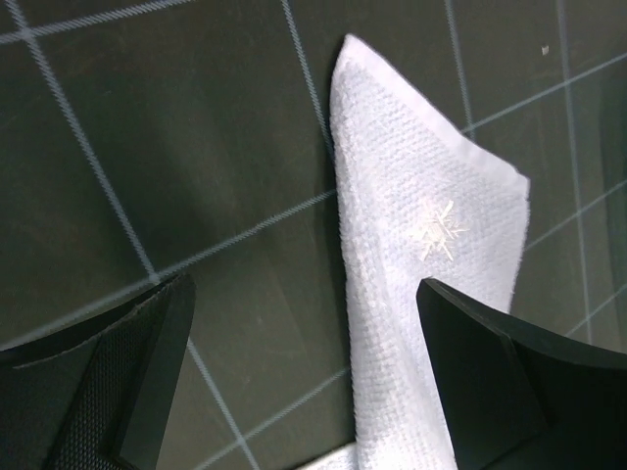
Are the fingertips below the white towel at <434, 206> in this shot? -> yes
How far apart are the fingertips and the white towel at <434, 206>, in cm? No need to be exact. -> 13
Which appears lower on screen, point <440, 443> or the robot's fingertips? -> point <440, 443>
